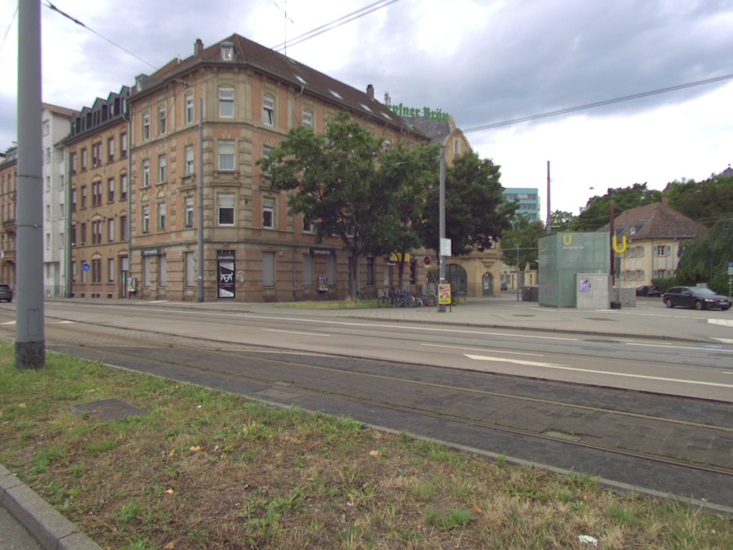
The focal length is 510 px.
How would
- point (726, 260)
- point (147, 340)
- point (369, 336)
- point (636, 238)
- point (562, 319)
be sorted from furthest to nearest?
point (636, 238), point (726, 260), point (562, 319), point (369, 336), point (147, 340)

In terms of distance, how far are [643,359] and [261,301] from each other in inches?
1057

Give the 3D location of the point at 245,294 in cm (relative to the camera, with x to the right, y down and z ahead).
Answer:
(-800, 123, 3324)

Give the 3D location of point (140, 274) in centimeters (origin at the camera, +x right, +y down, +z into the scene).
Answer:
(-1747, -4, 3836)

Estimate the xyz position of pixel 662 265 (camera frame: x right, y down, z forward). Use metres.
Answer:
(39.39, -1.21, 69.78)

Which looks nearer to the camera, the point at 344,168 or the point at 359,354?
the point at 359,354

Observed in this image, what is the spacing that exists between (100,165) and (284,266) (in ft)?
66.2

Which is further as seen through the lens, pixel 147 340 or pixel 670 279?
pixel 670 279

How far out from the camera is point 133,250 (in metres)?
38.7

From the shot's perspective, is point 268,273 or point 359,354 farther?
point 268,273

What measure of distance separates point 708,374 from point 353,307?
74.1 ft

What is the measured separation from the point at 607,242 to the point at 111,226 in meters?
37.1

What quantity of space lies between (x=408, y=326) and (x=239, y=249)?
17889mm

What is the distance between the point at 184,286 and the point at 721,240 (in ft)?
192

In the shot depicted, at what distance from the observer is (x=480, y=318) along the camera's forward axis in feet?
67.1

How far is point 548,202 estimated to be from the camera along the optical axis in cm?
4955

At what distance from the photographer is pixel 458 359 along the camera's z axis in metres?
9.92

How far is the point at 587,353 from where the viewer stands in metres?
11.1

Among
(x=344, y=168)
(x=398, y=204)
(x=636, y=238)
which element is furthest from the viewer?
(x=636, y=238)

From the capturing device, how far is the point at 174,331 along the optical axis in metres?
15.3

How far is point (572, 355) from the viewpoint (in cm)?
1097

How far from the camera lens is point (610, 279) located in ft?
89.7

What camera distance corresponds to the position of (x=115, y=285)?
134 feet
